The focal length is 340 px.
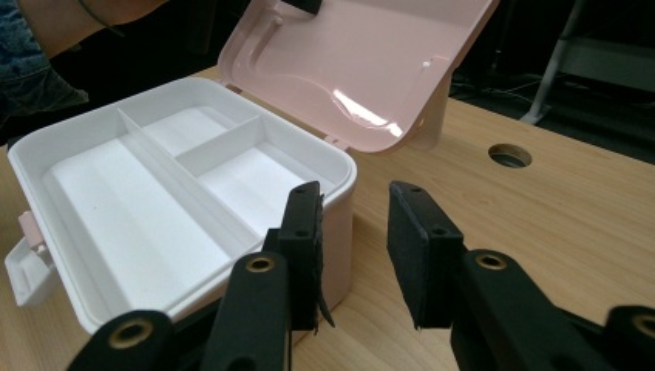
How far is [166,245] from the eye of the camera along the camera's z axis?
0.198m

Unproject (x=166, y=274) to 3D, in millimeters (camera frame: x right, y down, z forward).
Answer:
(-88, 49, 183)

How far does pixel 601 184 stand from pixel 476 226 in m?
0.163

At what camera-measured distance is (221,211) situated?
19.7 cm

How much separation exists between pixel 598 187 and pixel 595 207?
0.116ft

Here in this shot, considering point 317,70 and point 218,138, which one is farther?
point 317,70

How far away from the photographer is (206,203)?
0.684 ft

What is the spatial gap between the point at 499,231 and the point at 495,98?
173.0cm

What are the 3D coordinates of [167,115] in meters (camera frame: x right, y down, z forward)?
(-0.146, -0.064, 0.308)

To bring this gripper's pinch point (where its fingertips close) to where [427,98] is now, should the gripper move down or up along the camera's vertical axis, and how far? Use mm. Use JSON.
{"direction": "up", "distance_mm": 64}

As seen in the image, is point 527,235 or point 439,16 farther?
point 527,235

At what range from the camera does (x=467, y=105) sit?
504 millimetres

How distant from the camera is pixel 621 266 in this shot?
0.290 meters

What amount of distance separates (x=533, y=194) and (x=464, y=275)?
354 mm

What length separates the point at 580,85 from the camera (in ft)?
5.766

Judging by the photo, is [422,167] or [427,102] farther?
[422,167]

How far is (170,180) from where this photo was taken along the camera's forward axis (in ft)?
0.781

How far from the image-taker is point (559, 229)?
1.059 ft

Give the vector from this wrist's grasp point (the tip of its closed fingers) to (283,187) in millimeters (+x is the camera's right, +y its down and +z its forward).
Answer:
(-39, -5, 120)

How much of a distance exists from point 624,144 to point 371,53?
172.2 centimetres

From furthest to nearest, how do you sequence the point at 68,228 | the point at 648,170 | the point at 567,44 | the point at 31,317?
the point at 567,44
the point at 648,170
the point at 31,317
the point at 68,228

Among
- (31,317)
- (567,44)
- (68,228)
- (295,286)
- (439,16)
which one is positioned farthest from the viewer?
(567,44)

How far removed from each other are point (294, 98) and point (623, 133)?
6.021 feet

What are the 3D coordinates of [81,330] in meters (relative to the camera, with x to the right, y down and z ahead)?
(-0.200, 0.118, 0.271)

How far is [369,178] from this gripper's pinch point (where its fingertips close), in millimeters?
284

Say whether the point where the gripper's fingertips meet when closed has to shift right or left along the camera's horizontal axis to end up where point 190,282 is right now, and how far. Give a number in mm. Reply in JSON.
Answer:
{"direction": "left", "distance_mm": 82}

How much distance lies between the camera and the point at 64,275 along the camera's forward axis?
0.487 feet
